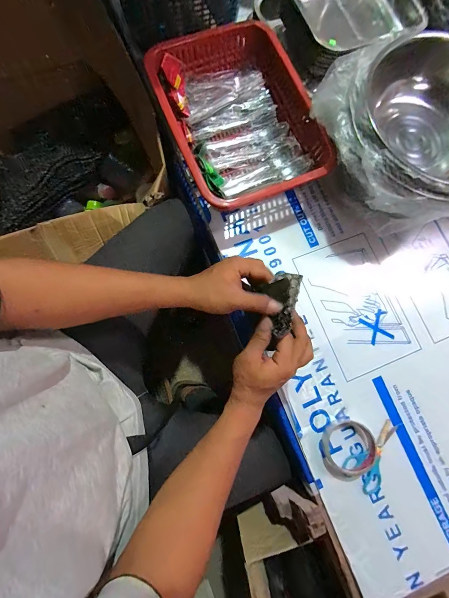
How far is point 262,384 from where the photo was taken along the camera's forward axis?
0.355m

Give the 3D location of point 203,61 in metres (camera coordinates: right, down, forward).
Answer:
(-0.042, -0.467, 0.570)

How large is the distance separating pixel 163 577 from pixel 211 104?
0.713m

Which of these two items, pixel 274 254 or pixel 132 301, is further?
pixel 274 254

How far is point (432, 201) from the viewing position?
0.436 meters

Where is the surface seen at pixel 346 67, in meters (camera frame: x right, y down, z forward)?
(0.201, -0.382, 0.477)

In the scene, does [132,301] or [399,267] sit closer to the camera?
[132,301]

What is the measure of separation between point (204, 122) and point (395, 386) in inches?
24.12

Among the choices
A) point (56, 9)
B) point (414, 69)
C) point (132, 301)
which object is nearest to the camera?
point (132, 301)

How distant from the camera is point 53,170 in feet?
2.717

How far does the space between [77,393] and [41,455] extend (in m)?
0.100

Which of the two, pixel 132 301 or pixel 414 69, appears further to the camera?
pixel 414 69

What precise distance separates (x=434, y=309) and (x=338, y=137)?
0.367 m

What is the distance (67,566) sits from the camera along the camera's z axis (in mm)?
222

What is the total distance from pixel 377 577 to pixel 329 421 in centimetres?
24.0

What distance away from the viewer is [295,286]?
0.378 metres

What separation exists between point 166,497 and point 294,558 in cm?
68.8

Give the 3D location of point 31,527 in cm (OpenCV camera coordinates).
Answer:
(-13.8, 16.4, 20.8)

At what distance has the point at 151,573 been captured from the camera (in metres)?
0.290

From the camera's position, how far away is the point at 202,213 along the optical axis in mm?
566

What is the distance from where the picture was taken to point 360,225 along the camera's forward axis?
1.867 ft

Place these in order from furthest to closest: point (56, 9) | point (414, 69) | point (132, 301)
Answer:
point (56, 9) → point (414, 69) → point (132, 301)

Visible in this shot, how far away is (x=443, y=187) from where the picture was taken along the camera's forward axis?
16.65 inches
